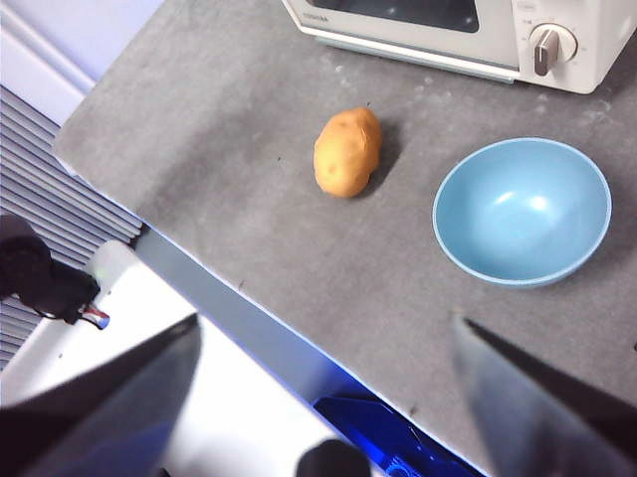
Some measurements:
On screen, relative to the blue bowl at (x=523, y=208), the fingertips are lower.
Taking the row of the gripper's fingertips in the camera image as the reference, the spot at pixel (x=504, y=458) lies below it.
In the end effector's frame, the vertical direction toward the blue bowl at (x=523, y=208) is down.
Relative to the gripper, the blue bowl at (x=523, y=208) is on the right.
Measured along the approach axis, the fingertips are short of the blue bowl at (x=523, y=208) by 24.9 centimeters.
